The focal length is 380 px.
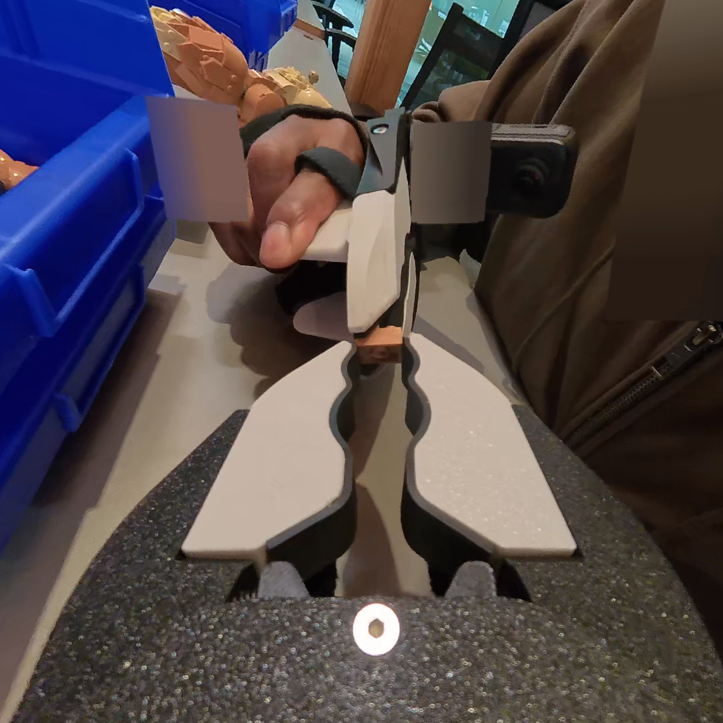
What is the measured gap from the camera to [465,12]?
329.9 centimetres

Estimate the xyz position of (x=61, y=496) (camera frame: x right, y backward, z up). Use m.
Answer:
(-0.118, -0.154, -0.054)

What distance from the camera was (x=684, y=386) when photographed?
7.22 inches

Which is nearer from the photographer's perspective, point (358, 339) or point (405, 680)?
point (405, 680)

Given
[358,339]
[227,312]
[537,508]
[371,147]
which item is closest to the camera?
[537,508]

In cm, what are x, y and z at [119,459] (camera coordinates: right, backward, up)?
(-10.5, -17.0, -4.4)

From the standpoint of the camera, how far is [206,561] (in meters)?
0.06

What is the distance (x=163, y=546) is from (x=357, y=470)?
14.5 cm

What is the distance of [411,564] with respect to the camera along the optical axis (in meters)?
0.18

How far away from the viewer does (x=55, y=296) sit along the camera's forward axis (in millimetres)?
114

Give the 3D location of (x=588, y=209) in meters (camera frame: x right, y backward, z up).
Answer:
(0.147, -0.240, 0.097)

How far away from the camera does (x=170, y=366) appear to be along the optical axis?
0.21 meters

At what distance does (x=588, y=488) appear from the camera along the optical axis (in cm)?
7.1

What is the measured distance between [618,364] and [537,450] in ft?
0.60

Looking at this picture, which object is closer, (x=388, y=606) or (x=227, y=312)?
(x=388, y=606)

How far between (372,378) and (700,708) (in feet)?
0.70

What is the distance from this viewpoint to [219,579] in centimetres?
5.9

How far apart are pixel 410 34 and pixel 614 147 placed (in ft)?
5.01

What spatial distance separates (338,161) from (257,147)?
3.4cm

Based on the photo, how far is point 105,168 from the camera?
0.446 ft

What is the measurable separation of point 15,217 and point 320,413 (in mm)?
97

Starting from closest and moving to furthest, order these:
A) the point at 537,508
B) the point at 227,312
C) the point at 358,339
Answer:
the point at 537,508, the point at 358,339, the point at 227,312
